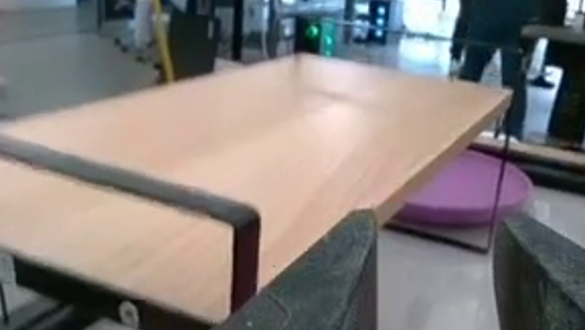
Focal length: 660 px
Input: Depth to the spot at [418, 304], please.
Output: 19.0 in
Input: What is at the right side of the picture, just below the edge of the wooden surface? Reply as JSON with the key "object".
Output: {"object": "round purple disc-like object"}
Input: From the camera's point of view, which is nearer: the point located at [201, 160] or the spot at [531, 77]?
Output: the point located at [201, 160]
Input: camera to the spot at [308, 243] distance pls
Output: 9.9 in
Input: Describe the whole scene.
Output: A flat wooden surface with dark metal bars at its ends fills most of the view, with a round purple object below it on the right. Two dark gripper fingers reach in at the bottom. Behind are a blurry room with equipment, small green lights and a person in dark clothes.
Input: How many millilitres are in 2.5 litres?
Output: There are 2500 millilitres in 2.5 litres.
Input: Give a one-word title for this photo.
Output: Workspace
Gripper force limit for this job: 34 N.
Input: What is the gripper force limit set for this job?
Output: The gripper force limit is 34 N.
